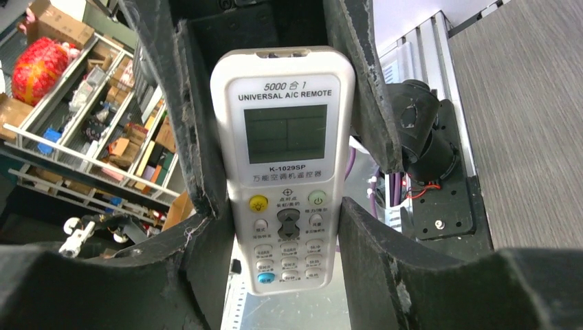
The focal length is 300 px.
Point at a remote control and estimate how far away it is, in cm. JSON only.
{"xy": [282, 89], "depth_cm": 9.8}
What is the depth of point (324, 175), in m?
0.122
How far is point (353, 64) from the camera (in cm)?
10.3
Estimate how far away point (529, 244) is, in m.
0.282
